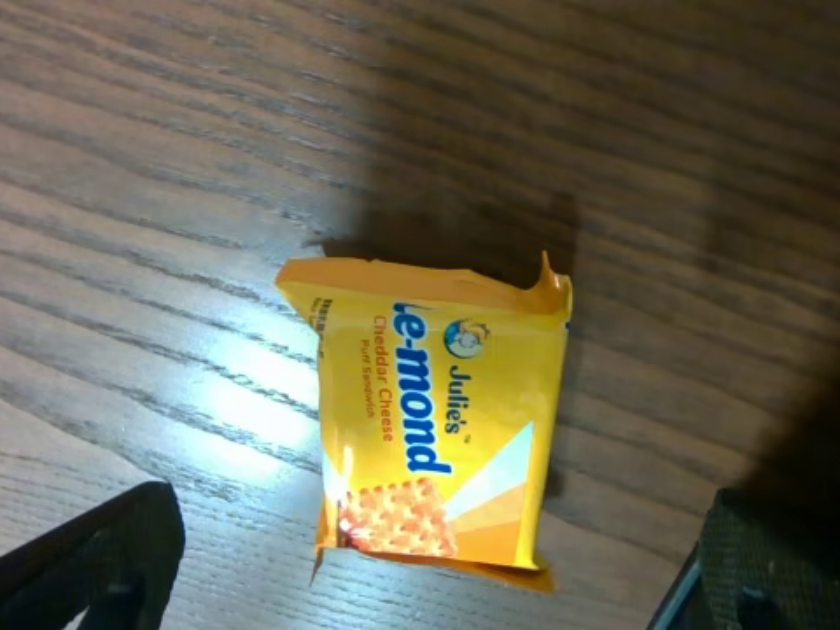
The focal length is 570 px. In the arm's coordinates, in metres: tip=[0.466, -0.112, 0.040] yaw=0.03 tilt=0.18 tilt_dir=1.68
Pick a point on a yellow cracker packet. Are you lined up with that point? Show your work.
Yellow cracker packet: at (441, 340)
Spot straight below the gripper: (433, 449)
Offset right in the image ≈ 0.001 m
Offset up in the image ≈ 0.024 m
Image right, in the arm's axes = (cos(yaw), sin(yaw)) = (cos(0.03), sin(0.03)) = (1.000, 0.030)
Image up, in the arm's axes = (-sin(yaw), cos(yaw)) = (-0.030, 1.000)
Move = offset right * image right + offset up * image up = 0.001 * (1.000, 0.030) + 0.024 * (-0.030, 1.000) = (0.000, 0.024) m
New position = tip + move = (0.466, -0.112) + (0.000, 0.024) = (0.466, -0.088) m
Length of the move = sqrt(0.000^2 + 0.024^2) = 0.024 m
Lined up (within 0.02 m)? 0.024 >= 0.02, so no
